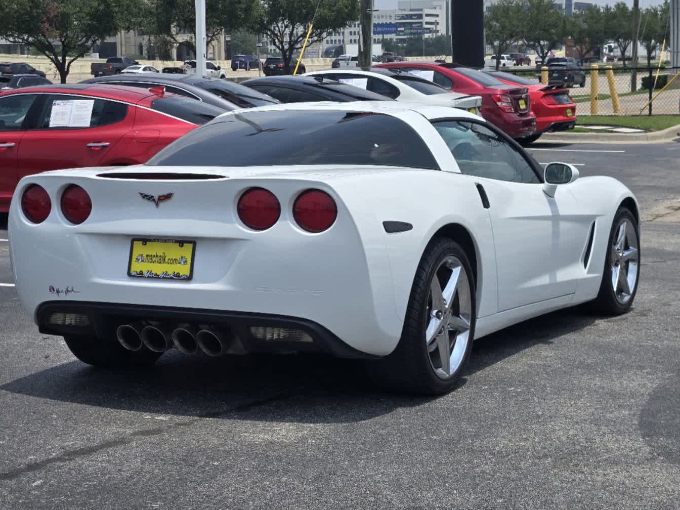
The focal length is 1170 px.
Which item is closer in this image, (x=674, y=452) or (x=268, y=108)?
(x=674, y=452)

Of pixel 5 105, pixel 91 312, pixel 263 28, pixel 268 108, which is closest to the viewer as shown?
pixel 91 312

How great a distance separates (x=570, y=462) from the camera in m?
4.33

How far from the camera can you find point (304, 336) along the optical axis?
4.85 metres

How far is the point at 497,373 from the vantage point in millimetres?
5788

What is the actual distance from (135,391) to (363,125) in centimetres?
171

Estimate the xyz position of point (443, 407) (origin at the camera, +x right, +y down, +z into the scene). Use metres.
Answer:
(0.46, 0.67, 5.14)

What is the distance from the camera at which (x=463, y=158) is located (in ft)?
19.7

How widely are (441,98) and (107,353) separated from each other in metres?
12.0

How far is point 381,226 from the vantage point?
4830 mm

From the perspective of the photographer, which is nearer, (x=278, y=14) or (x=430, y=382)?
(x=430, y=382)

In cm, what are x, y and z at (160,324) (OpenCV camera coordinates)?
(-78, 30, 506)

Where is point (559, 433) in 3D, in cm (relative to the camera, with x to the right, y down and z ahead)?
(88, 72, 471)

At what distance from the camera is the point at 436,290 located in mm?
5220

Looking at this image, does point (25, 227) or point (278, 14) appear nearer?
point (25, 227)

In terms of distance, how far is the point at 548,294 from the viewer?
6398mm

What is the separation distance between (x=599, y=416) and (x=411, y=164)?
1495mm

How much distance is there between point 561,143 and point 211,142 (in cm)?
1758

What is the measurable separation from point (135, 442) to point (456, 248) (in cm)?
171

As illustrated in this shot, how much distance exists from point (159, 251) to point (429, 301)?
3.98 feet

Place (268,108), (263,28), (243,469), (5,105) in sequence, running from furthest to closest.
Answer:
(263,28)
(5,105)
(268,108)
(243,469)

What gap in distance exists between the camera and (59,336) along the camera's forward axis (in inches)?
264

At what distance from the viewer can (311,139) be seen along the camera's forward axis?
18.6 ft
